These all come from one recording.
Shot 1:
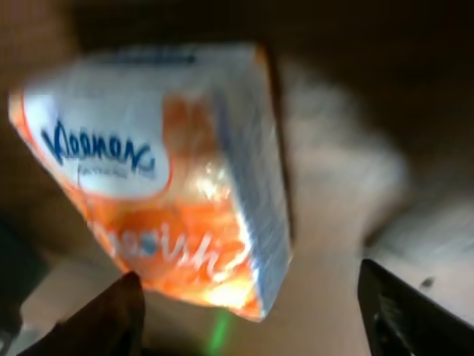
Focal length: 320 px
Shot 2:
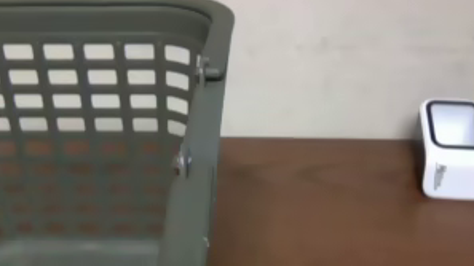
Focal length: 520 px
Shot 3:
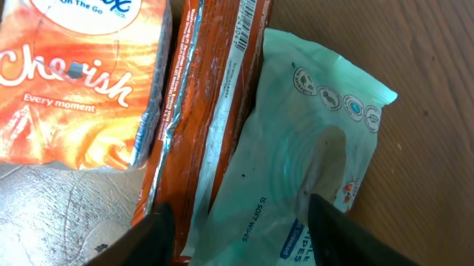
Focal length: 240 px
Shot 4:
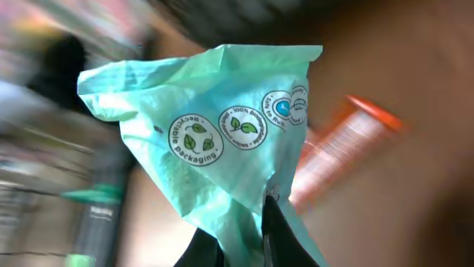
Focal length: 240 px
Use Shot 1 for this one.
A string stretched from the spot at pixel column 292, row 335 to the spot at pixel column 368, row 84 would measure 0.131 m.
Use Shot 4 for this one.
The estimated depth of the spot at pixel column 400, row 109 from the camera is 0.226 m.
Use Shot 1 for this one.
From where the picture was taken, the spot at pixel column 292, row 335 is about 0.155 m away.
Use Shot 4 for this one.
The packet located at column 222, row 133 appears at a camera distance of 0.087 m.
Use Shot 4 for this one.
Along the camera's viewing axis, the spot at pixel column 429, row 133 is 0.207 m out.
